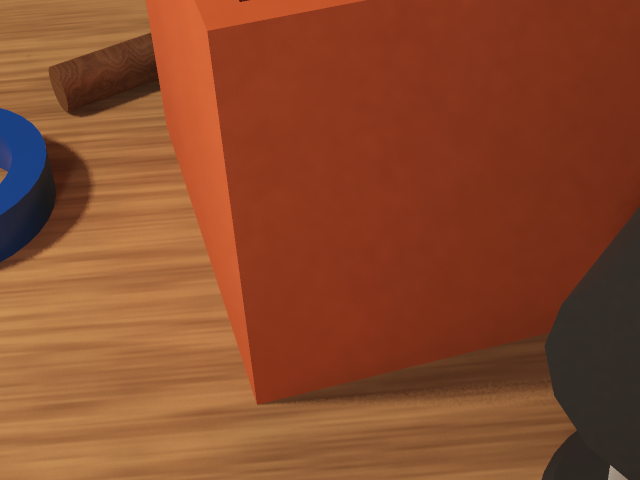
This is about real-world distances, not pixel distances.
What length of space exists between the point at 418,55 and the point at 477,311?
126 millimetres

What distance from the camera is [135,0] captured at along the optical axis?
2.417 feet

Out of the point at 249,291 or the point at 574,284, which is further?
the point at 574,284

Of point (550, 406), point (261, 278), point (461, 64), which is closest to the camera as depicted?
point (461, 64)

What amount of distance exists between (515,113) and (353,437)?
0.138 meters

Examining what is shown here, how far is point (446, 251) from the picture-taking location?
18.27 inches

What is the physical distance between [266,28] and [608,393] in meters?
0.152

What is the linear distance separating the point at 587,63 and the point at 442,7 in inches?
2.46

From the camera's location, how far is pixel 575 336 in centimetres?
32.0

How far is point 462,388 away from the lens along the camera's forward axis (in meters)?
0.489

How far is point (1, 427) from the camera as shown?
48.7 centimetres

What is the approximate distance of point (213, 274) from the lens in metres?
0.548

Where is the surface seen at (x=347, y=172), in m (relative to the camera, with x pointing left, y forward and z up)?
(-0.009, 0.427, 0.023)

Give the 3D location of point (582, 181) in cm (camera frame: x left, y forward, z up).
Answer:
(-9.8, 46.1, 2.2)

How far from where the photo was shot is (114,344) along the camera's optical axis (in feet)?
1.701

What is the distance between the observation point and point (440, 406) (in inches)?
18.99

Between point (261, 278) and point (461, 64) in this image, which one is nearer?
point (461, 64)

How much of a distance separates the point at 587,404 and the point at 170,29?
0.246m

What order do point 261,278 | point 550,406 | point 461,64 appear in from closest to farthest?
1. point 461,64
2. point 261,278
3. point 550,406

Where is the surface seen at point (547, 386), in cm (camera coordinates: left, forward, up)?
(-8.9, 48.7, -5.8)

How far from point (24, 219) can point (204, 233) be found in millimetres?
84

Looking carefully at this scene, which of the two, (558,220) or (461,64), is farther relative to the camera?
(558,220)

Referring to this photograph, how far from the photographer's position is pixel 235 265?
450 millimetres
